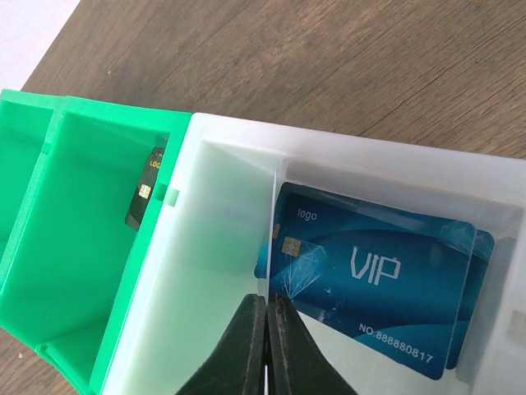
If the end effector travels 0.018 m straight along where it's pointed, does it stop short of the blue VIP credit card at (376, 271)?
yes
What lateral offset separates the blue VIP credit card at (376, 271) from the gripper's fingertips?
right 0.047 m
